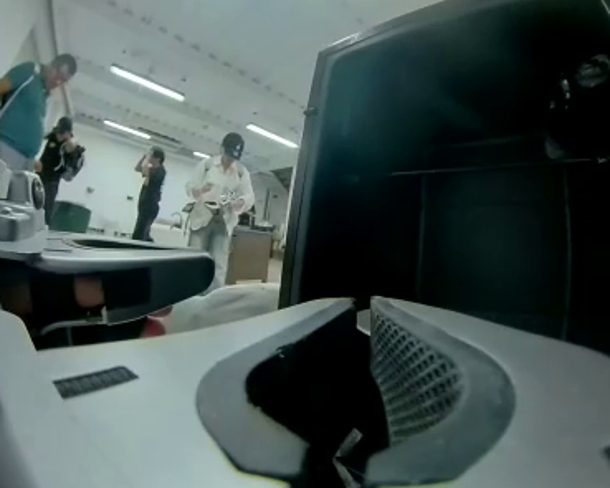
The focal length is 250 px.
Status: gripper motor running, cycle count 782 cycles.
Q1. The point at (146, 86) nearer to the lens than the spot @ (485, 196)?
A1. No.

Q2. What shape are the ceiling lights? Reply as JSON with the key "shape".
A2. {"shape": "long thin rectangle"}

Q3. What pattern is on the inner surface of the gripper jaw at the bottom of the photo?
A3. It has a criss-cross, mesh-like pattern.

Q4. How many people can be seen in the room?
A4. Four people

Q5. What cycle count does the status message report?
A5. 782 cycles

